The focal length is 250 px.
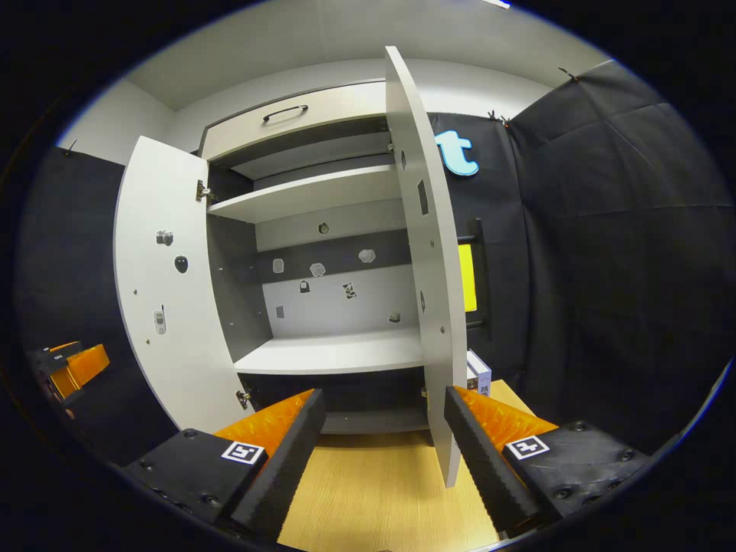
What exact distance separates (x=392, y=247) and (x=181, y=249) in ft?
1.93

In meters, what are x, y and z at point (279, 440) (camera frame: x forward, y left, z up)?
(0.082, 0.042, -0.084)

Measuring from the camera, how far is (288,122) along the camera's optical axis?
471 millimetres

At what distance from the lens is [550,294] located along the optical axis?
2.675ft

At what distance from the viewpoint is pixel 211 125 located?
480 millimetres

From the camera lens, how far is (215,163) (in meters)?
0.52

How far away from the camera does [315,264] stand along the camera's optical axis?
0.77 metres

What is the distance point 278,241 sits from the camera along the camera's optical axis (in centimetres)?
77.9

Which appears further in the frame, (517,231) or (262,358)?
(517,231)

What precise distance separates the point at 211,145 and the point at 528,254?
1.20 m

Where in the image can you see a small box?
[477,373]

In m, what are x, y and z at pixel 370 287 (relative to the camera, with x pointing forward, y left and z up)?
(0.761, -0.008, -0.042)

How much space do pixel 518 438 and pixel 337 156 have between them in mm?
843

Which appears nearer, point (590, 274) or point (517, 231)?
point (590, 274)

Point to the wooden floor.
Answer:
(379,491)

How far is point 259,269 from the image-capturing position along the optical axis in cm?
79.0

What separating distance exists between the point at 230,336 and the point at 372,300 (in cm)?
44.4

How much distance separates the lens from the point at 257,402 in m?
0.58
